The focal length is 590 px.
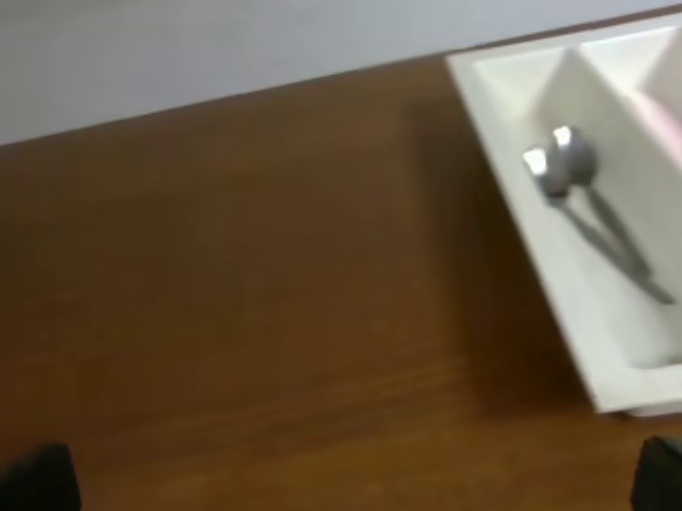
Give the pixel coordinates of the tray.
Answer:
(631,360)

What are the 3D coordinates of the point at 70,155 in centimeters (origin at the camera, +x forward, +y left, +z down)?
(57.3, 25.9, -9.6)

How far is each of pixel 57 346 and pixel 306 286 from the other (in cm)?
15.7

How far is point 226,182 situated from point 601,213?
28.1cm

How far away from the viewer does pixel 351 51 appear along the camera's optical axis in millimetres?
594

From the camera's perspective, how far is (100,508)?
275mm

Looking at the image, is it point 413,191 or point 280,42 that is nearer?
point 413,191

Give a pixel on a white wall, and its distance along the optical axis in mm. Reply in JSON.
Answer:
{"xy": [142, 24], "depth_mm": 562}

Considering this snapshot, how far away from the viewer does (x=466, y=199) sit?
1.311 ft

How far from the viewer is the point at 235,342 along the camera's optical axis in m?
0.339

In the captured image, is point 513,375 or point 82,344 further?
point 82,344

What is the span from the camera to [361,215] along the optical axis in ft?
1.339

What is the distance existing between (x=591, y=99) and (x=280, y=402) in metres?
0.294

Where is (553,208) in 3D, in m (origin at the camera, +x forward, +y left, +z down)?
(0.371, -0.135, -0.030)

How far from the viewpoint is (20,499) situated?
8.1 centimetres

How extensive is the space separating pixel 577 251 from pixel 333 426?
173 millimetres

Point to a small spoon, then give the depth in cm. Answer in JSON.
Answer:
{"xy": [573, 162], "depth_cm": 38.0}

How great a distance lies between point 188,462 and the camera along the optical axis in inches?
11.18

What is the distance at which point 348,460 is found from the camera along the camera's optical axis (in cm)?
26.7

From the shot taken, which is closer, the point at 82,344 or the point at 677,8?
the point at 82,344
